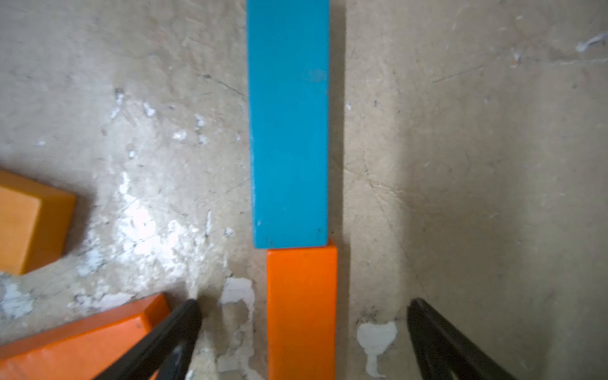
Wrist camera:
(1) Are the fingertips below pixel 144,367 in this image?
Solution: no
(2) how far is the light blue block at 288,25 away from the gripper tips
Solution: about 10.6 centimetres
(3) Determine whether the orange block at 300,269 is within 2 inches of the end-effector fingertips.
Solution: yes
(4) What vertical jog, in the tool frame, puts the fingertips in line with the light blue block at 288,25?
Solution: 10.2 centimetres up
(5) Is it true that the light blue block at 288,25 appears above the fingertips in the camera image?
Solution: yes
